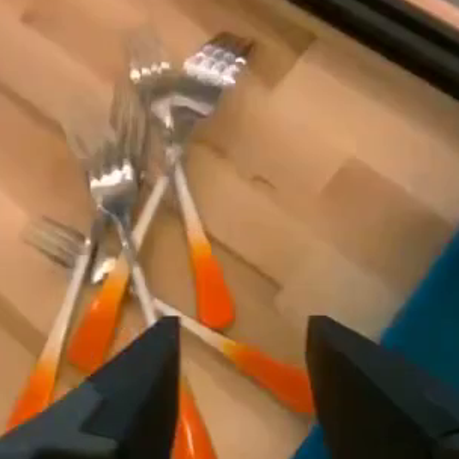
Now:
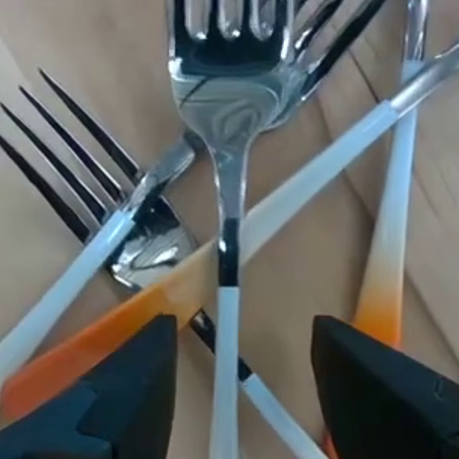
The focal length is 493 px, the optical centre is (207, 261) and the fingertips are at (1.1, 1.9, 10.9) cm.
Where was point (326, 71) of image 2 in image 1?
[139, 167]
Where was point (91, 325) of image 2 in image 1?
[90, 308]
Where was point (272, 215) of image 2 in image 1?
[138, 230]
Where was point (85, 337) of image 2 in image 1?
[91, 314]
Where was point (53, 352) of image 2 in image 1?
[78, 326]
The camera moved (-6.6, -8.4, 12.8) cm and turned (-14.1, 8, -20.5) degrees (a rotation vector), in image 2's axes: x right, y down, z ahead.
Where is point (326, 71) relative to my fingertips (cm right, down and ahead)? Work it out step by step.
In image 1: (139, 167)
Lens distortion: small
Corrected for the turn = (139, 167) rotated by (14.1, -8, 20.5) degrees = (124, -4)
Parallax in x = 124 - 326 = -202 px
Pixels from centre = 124 - 207 = -83 px
Depth = (focal length * move right - pixels from centre * move ahead) / parallax = (493 * (-6.6) - (-83) * 12.8) / (-202) = (-3253.8 - (-1062.4)) / (-202) = -2191.4 / (-202) = 10.8 cm
Right of the camera = (x - centre x) * depth / focal length = (326 - 207) * 10.8 / 493 = 2.6 cm
Down from the camera = (y - centre y) * depth / focal length = (71 - 261) * 10.8 / 493 = -4.2 cm
From the fingertips = (right, down, depth) - fingertips = (2.6, -4.2, 10.8) - (1.1, 1.9, 10.9) = (1.5, -6.1, -0.1) cm
If I closed now, would that point be between the fingertips? no
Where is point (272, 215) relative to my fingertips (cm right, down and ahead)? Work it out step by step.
In image 1: (138, 230)
Lens distortion: small
Corrected for the turn = (138, 230) rotated by (14.1, -8, 20.5) degrees = (101, 66)
Parallax in x = 101 - 272 = -171 px
Pixels from centre = 101 - 207 = -106 px
Depth = (focal length * move right - pixels from centre * move ahead) / parallax = (493 * (-6.6) - (-106) * 12.8) / (-171) = (-3253.8 - (-1356.8)) / (-171) = -1897 / (-171) = 11.1 cm
Right of the camera = (x - centre x) * depth / focal length = (272 - 207) * 11.1 / 493 = 1.5 cm
Down from the camera = (y - centre y) * depth / focal length = (215 - 261) * 11.1 / 493 = -1.0 cm
From the fingertips = (right, down, depth) - fingertips = (1.5, -1.0, 11.1) - (1.1, 1.9, 10.9) = (0.4, -2.9, 0.2) cm
If I closed now, would that point be between the fingertips? no
